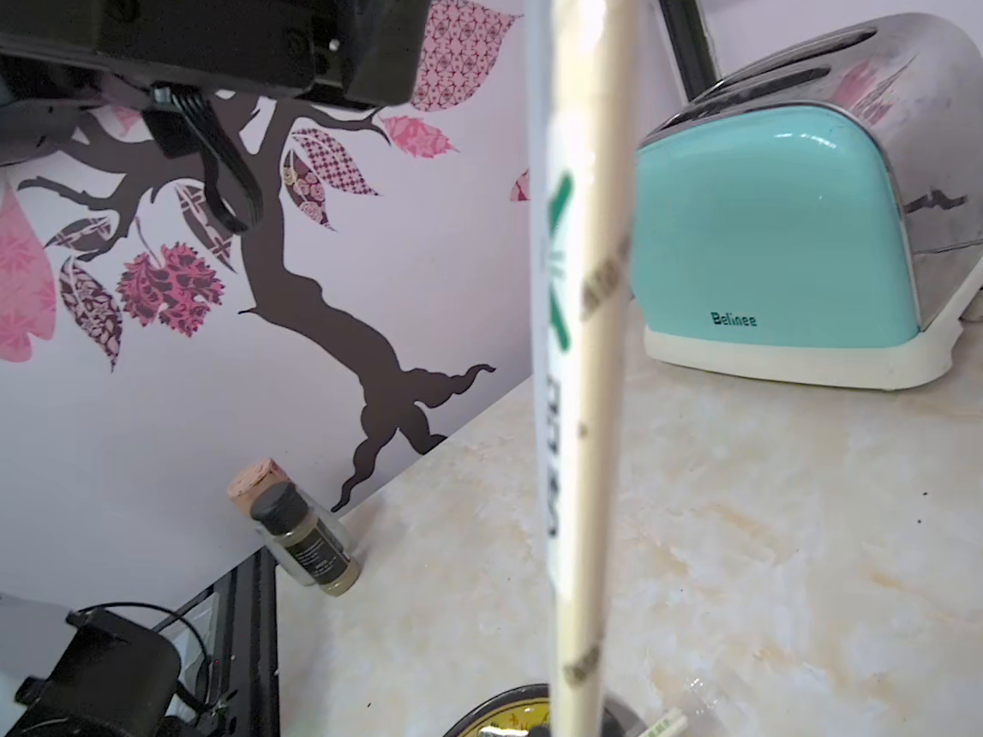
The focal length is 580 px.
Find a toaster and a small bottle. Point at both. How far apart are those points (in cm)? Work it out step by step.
Toaster: pixel (822, 240), depth ≈ 36.7 cm
Small bottle: pixel (284, 515), depth ≈ 49.4 cm
Gap across the image ≈ 44.5 cm
Depth gap = 49.4 - 36.7 = 12.7 cm
Distance = √(gap across the image² + depth gap²) = √(44.5² + 12.7²) = 46.3 cm
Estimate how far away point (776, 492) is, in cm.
39.6
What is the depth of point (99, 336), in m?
0.552
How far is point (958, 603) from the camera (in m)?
0.288
